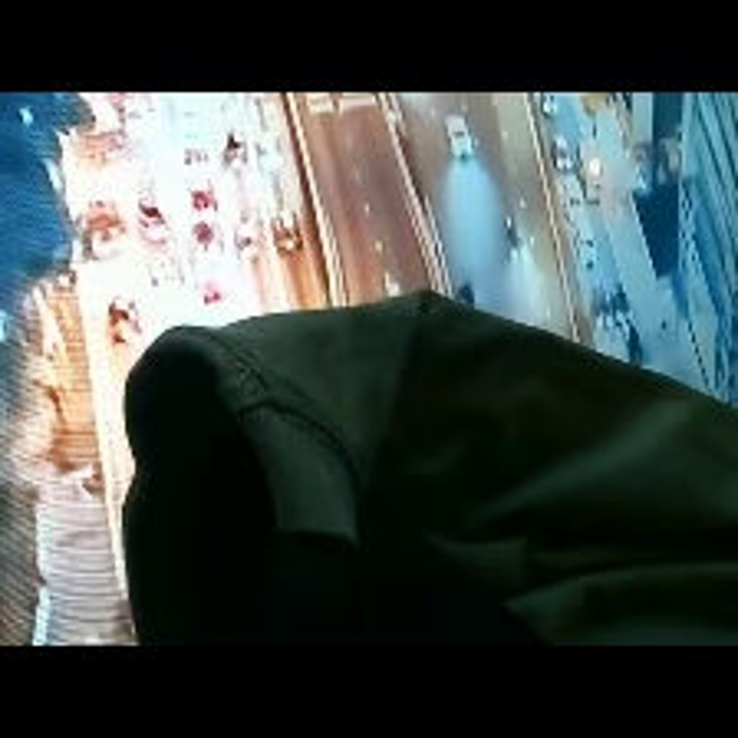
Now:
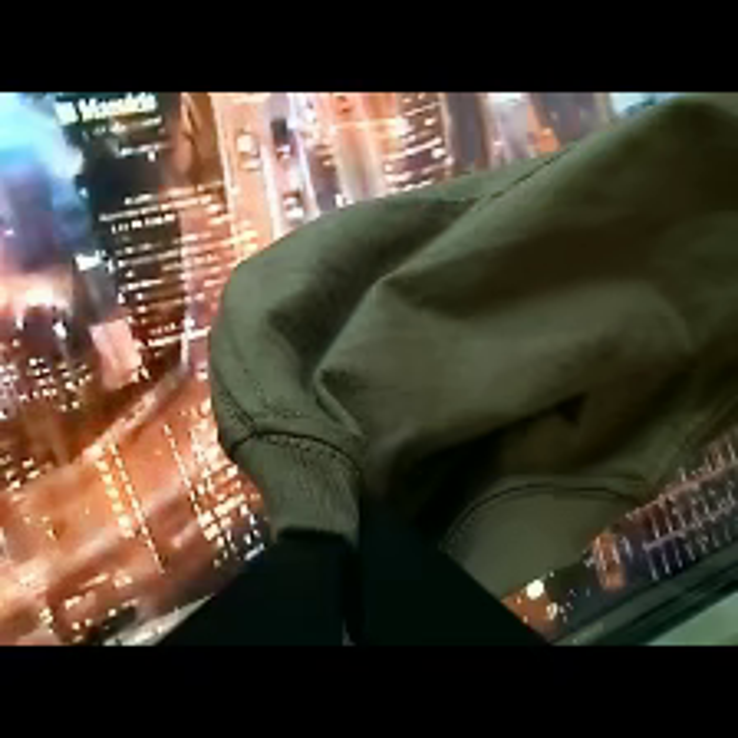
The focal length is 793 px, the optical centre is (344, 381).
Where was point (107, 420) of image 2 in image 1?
out of view
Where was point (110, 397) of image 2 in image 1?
out of view
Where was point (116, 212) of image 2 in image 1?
out of view
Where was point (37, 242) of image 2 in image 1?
out of view
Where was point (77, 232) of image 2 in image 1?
out of view
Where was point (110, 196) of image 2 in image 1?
out of view
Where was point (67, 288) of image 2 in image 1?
out of view
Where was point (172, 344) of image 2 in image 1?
out of view
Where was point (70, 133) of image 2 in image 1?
out of view
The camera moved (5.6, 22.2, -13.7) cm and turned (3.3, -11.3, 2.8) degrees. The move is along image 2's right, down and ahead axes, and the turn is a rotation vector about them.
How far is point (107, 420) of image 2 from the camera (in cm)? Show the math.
Match in image 1: out of view, so can't triangulate
Depth by eye ~ 36.3 cm
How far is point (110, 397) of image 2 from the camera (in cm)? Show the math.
Match in image 1: out of view, so can't triangulate
Depth by eye ~ 36.3 cm
